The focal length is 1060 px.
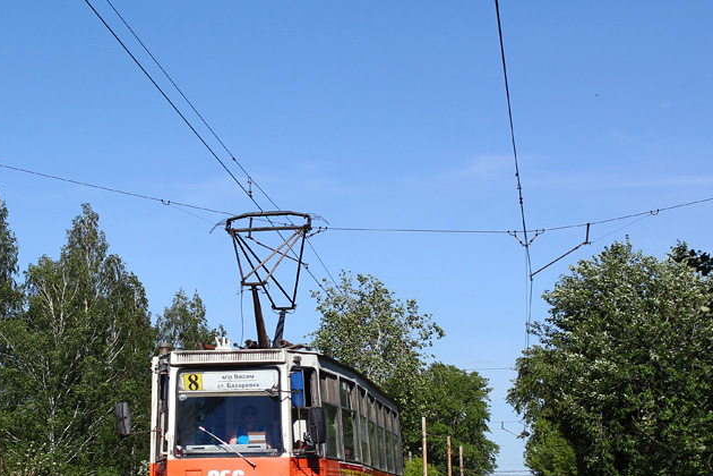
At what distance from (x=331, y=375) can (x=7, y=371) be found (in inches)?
1213

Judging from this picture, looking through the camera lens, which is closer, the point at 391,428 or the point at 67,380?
the point at 391,428

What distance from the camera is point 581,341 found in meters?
22.0

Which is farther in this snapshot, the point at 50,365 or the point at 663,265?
the point at 50,365

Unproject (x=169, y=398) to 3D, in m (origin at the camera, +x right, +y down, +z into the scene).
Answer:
(-2.19, 1.88, 12.22)

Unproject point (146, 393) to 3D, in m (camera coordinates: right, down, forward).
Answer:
(-9.56, 7.11, 47.42)

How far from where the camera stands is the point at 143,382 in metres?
47.7

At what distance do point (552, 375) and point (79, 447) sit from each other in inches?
937

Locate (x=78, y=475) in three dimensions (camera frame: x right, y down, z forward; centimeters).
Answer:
(-1065, 912, 3950)

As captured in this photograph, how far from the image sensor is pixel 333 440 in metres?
12.9

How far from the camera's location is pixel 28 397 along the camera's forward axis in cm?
4106

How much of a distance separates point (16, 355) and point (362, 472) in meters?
30.5

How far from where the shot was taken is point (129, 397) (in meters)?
43.9

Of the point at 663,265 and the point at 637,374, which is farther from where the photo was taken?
the point at 663,265

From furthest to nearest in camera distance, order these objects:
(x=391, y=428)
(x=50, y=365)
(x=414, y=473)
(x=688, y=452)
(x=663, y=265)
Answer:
1. (x=414, y=473)
2. (x=50, y=365)
3. (x=663, y=265)
4. (x=391, y=428)
5. (x=688, y=452)

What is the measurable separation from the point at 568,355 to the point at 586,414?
4.33ft

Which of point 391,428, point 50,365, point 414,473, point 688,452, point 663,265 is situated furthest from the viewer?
point 414,473

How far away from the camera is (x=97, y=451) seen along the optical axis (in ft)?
137

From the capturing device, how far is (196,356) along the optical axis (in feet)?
40.4

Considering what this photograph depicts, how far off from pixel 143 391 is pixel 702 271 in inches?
1562

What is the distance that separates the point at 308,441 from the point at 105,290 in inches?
1517

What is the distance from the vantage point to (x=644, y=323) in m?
19.1

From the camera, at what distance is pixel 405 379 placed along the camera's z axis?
182 ft
